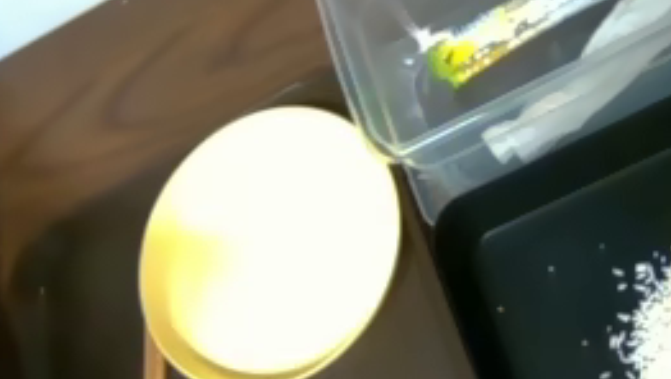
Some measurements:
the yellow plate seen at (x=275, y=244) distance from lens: 55.3cm
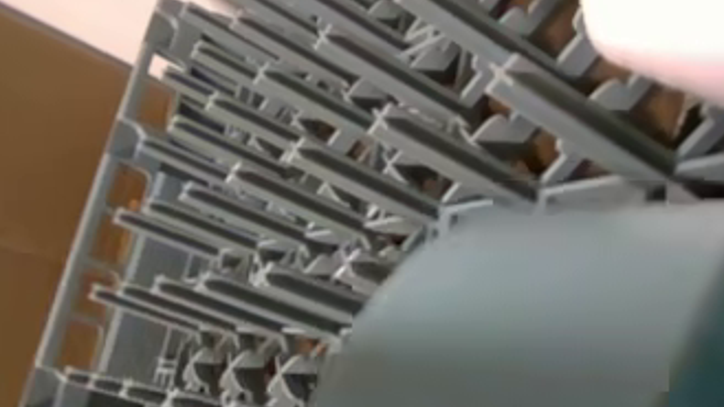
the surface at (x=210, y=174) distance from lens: 51.8cm
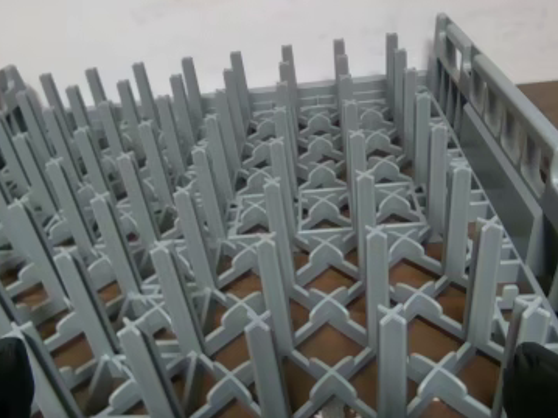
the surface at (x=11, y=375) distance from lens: 8.9cm
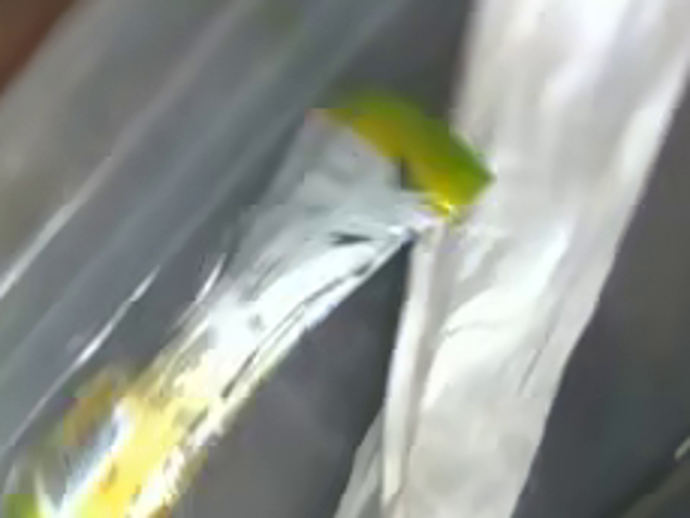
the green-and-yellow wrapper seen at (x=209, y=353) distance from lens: 20.6cm
